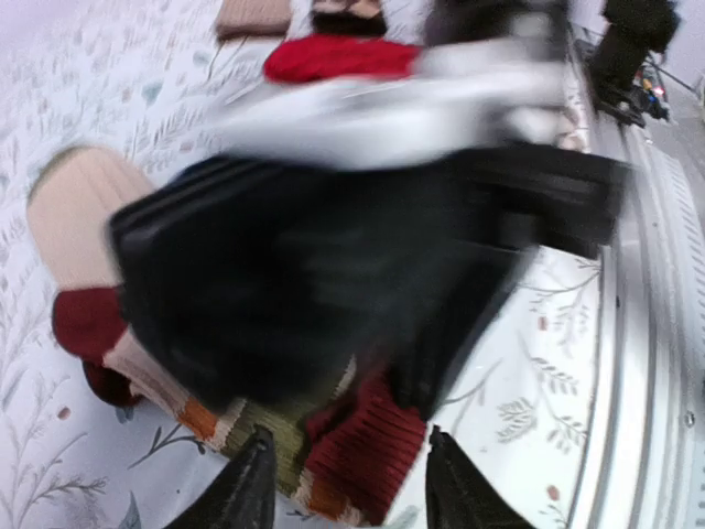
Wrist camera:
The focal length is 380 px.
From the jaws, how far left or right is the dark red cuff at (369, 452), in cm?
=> right 0.7
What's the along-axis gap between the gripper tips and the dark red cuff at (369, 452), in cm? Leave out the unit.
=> 1.8
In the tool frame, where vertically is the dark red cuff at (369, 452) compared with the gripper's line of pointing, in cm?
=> down 2.7
